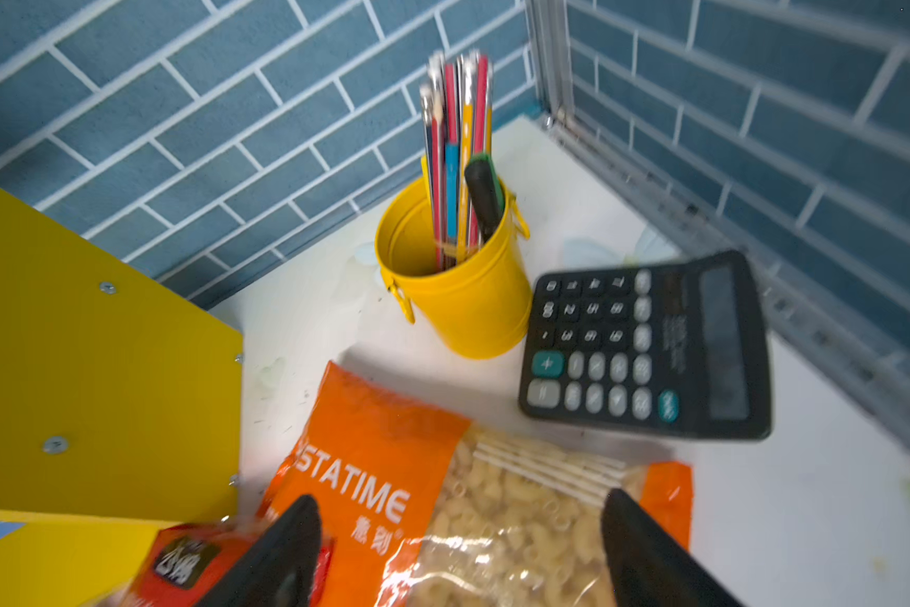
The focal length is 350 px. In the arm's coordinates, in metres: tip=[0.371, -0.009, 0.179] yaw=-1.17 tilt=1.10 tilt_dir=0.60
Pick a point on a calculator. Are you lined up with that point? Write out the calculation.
Calculator: at (646, 348)
Where the gripper would land, going straight down: (536, 538)
Gap right in the image ≈ 0.085 m
Gap up in the image ≈ 0.101 m
Image right, in the arm's axes = (cos(yaw), sin(yaw)) = (cos(-1.17), sin(-1.17)) = (0.390, -0.921)
Image up, in the arm's axes = (-sin(yaw), cos(yaw)) = (0.921, 0.390)
Move = gap right × image right + gap up × image up = 0.085 × (0.390, -0.921) + 0.101 × (0.921, 0.390) = (0.126, -0.039) m
Goal = tip + move = (0.371, -0.009) + (0.126, -0.039) = (0.497, -0.048) m
Length of the move = √(0.126² + (-0.039)²) = 0.132 m
Lined up (within 0.02 m)? 0.132 ≥ 0.02, so no
